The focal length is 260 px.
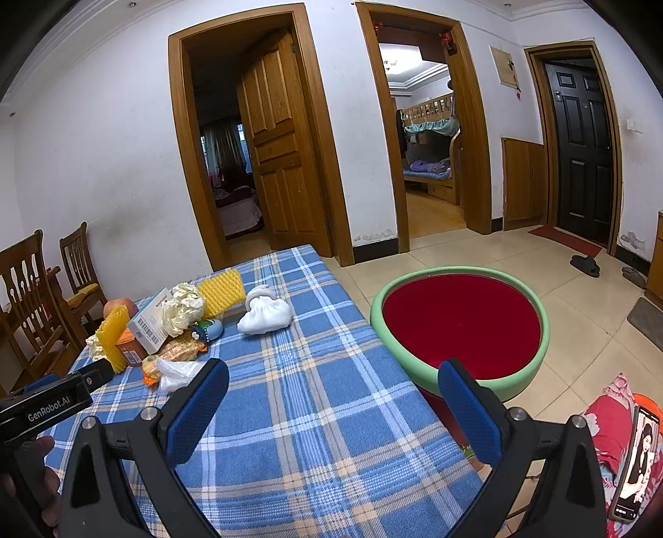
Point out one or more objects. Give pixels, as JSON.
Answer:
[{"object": "phone", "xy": [634, 464]}]

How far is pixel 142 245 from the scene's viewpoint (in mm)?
1417

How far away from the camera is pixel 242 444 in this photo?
0.167 meters

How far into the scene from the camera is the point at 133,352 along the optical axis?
0.848 feet

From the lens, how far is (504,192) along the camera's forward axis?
181.6 centimetres

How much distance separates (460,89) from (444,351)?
226.6 cm

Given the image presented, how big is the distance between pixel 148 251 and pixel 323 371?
180.5 centimetres

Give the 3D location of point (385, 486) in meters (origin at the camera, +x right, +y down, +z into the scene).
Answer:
(0.034, 0.128, 0.124)

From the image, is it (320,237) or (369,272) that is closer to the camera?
(369,272)

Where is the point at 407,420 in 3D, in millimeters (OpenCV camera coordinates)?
(57, 100, 168)

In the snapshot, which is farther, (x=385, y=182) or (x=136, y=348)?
(x=385, y=182)

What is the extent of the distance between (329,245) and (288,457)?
187.4cm

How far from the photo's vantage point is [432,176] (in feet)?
11.490

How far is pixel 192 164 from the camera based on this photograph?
1.292 meters

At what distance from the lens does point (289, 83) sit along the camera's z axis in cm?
141.9

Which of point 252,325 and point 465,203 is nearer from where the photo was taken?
point 252,325

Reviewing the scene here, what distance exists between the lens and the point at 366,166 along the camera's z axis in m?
1.543

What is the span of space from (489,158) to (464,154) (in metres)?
0.260
